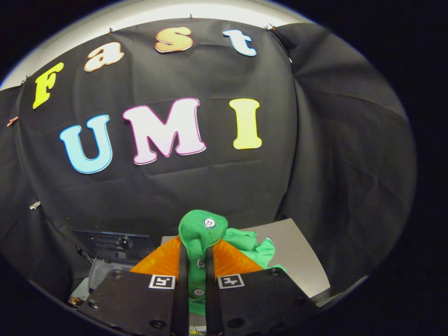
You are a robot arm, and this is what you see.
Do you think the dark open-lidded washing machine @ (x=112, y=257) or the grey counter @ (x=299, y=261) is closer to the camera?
grey counter

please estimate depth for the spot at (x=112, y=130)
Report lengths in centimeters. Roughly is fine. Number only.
55

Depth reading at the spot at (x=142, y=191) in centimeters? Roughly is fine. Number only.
70

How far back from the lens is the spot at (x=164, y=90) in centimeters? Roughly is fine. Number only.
57

